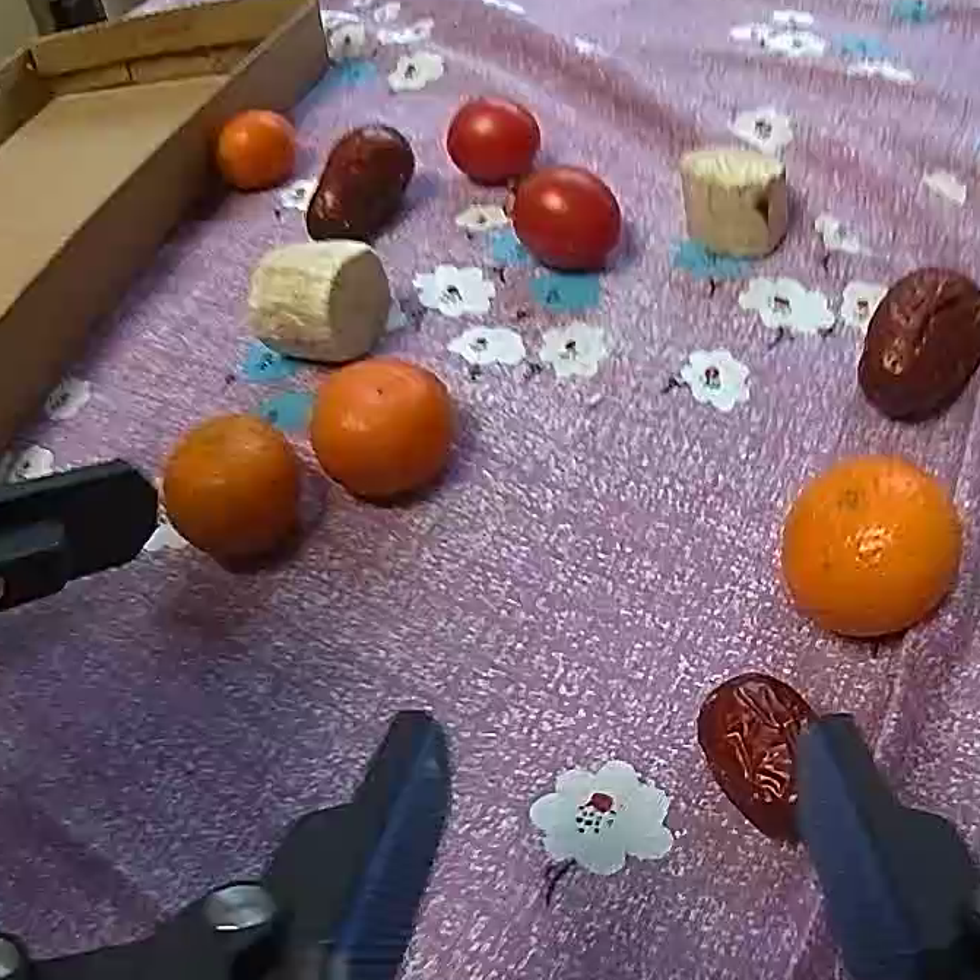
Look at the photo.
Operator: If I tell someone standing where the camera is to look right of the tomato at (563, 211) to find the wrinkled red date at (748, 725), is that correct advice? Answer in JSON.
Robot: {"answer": "yes"}
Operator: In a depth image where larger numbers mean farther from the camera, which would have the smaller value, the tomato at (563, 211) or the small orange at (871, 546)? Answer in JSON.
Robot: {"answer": "the small orange"}
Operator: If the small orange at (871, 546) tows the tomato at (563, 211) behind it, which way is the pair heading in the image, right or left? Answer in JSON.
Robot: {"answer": "right"}
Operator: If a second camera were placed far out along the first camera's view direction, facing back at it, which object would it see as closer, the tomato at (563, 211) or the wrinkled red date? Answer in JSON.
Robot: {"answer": "the tomato"}
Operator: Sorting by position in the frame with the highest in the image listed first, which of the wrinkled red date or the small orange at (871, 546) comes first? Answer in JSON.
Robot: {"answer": "the small orange"}
